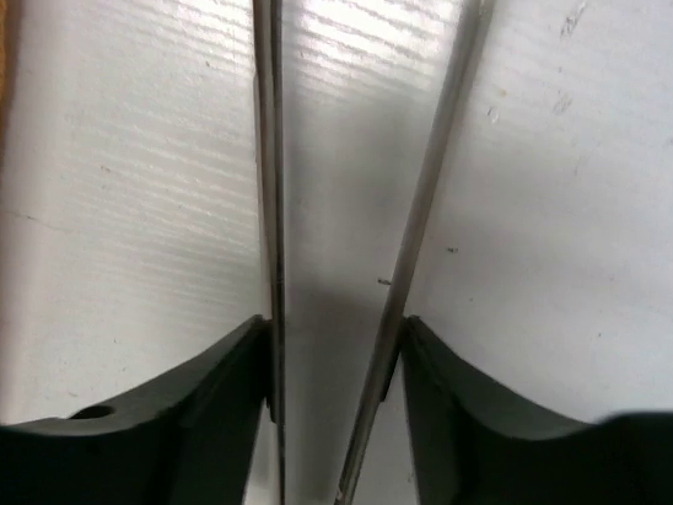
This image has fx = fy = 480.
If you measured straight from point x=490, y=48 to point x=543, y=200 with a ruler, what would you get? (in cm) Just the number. 4.4
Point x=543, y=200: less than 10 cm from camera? No.
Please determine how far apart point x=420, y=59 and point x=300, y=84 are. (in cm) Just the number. 3.2
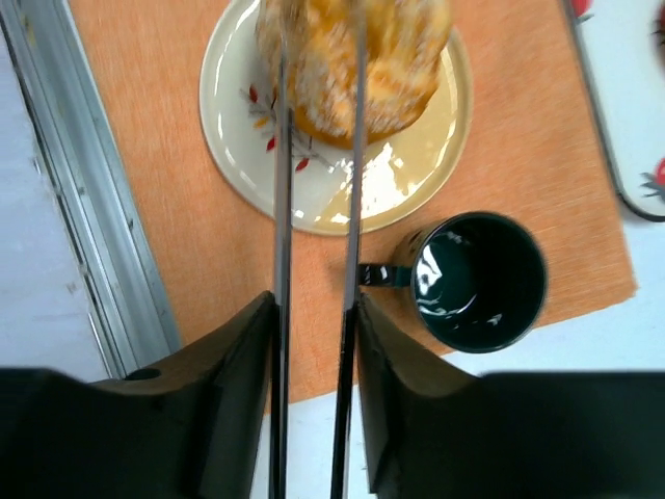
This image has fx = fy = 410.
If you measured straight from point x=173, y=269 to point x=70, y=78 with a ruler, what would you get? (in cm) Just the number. 16.5
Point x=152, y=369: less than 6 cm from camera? No.
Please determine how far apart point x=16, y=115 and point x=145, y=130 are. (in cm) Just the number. 9.7
